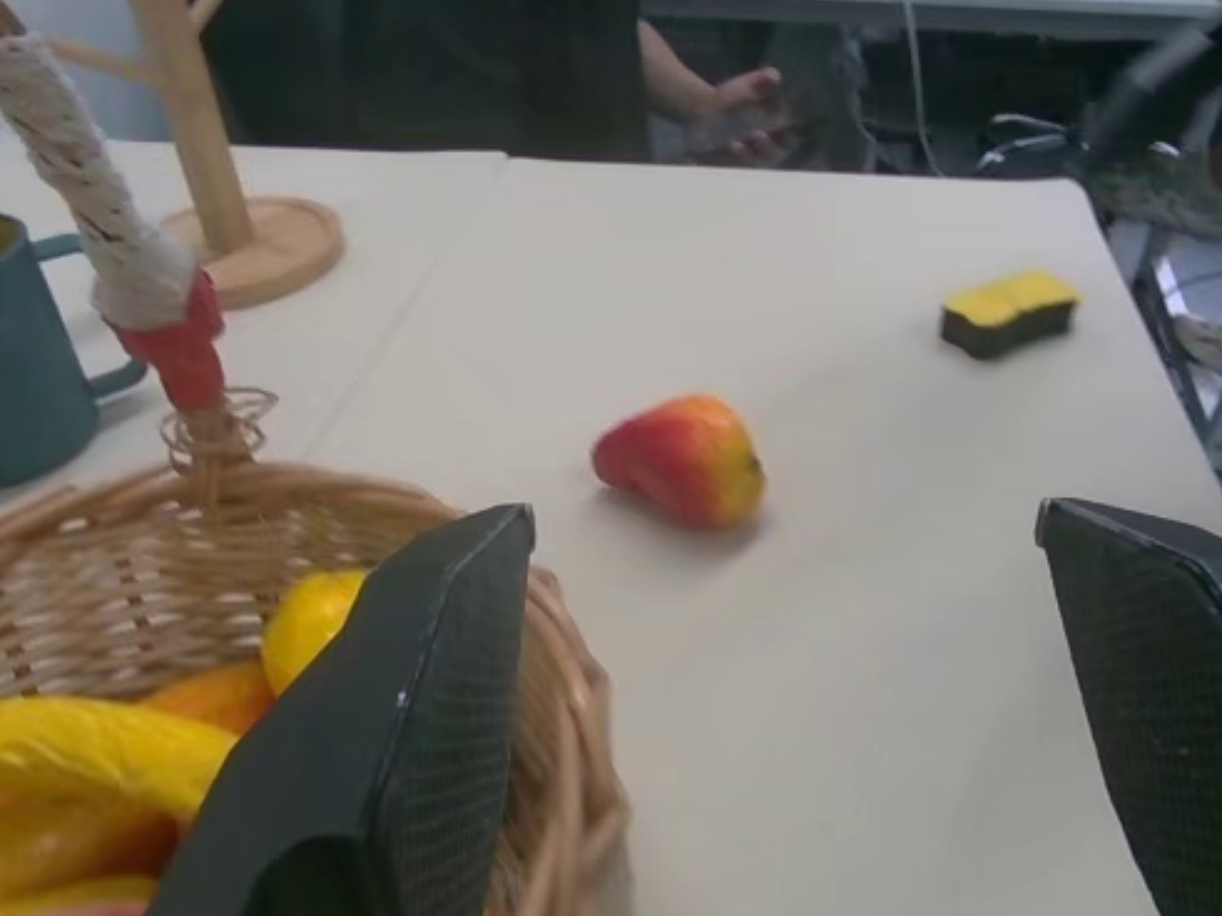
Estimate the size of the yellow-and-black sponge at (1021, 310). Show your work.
Actual size ≈ 7.8 cm
Edges: (941, 337), (1075, 292)
Size in the image = √((1075 - 941)² + (337 - 292)²) = 141 px
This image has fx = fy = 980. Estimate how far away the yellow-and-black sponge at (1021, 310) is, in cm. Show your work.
Distance = focal length · actual size / size in the image = 980 · 7.8 / 141 = 54.2 cm
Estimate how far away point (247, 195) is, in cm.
72.4
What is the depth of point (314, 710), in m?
0.065
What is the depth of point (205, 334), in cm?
24.9
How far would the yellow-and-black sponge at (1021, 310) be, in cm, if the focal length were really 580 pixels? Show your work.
Distance = focal length · actual size / size in the image = 580 · 7.8 / 141 = 32.1 cm
